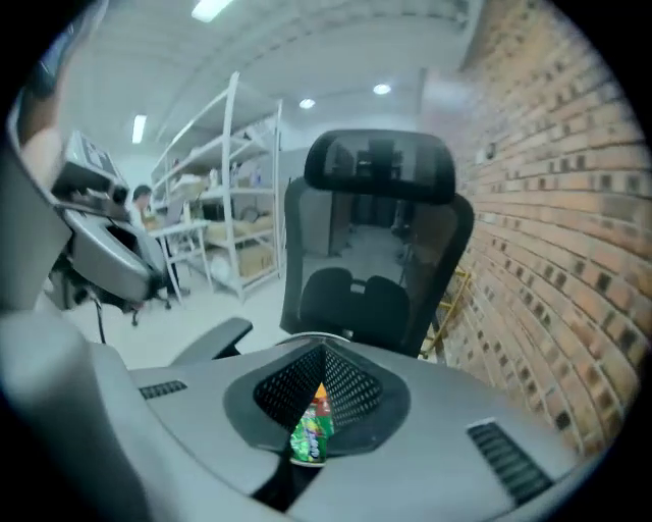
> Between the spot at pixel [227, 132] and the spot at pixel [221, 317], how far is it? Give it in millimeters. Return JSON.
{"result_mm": 1480}
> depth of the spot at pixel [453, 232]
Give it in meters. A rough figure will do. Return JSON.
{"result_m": 0.30}
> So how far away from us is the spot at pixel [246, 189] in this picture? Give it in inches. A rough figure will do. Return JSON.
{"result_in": 45}
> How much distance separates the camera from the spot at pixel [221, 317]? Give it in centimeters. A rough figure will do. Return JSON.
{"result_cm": 111}
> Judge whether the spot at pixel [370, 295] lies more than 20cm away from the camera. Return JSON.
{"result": true}
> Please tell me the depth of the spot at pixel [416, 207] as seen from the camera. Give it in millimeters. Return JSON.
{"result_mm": 318}
